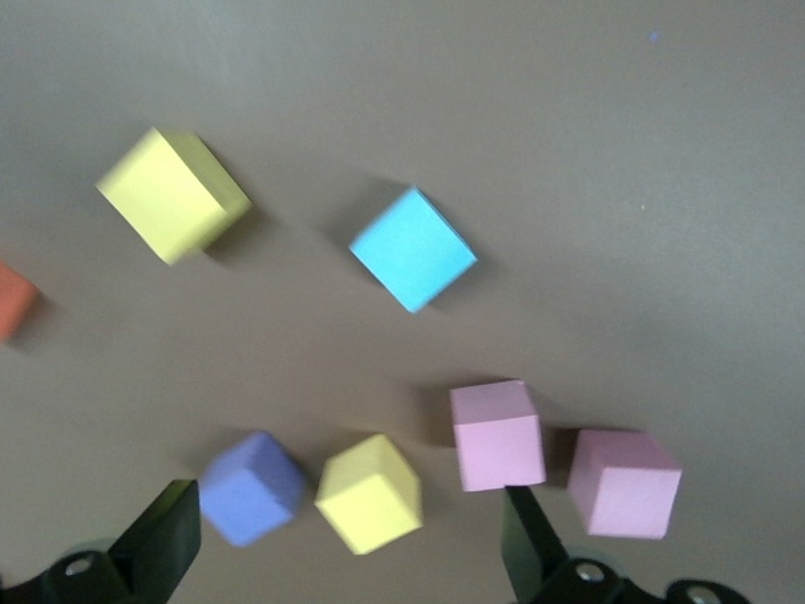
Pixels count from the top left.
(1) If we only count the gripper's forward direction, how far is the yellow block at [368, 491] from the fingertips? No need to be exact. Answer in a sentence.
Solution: To be level with the yellow block at [368, 491], the gripper must still advance 23 centimetres.
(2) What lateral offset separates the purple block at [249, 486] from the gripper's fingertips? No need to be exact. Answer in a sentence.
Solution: Measured left/right from the fingertips, the purple block at [249, 486] sits 10 centimetres to the left.
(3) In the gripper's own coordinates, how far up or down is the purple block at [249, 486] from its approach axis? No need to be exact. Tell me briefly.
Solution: Move 9 centimetres down.
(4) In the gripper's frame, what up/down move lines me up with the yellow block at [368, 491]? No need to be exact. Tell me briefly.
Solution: It's 9 centimetres down.
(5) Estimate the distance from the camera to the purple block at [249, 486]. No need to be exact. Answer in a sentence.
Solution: The purple block at [249, 486] lies at roughly 41 centimetres from the camera.
